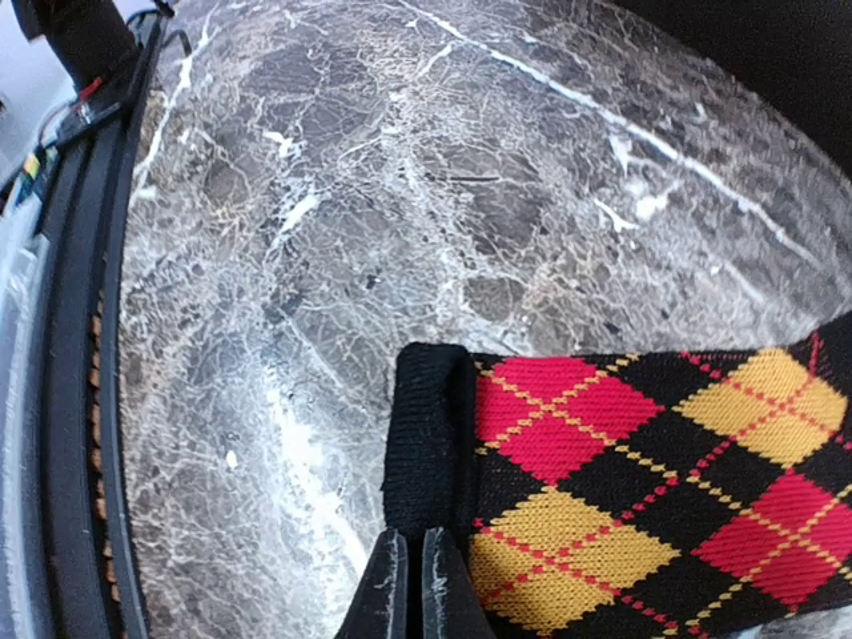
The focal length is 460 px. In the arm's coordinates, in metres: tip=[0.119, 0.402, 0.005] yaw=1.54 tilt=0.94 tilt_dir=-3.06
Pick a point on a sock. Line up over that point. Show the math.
Sock: pixel (626, 506)
Going straight down, the gripper lands at: (415, 551)
Gap right in the image ≈ 0.048 m
Gap up in the image ≈ 0.007 m
Image right, in the arm's axes = (cos(yaw), sin(yaw)) = (cos(1.54), sin(1.54)) = (0.031, 1.000)
Image up, in the arm's axes = (-sin(yaw), cos(yaw)) = (-1.000, 0.031)
Move = gap right × image right + gap up × image up = 0.048 × (0.031, 1.000) + 0.007 × (-1.000, 0.031) = (-0.006, 0.048) m
New position = tip + move = (0.119, 0.402) + (-0.006, 0.048) = (0.113, 0.450) m
Distance to move = √((-0.006)² + 0.048²) = 0.048 m
Lined up to begin with (within 0.02 m)? 0.048 ≥ 0.02, so no
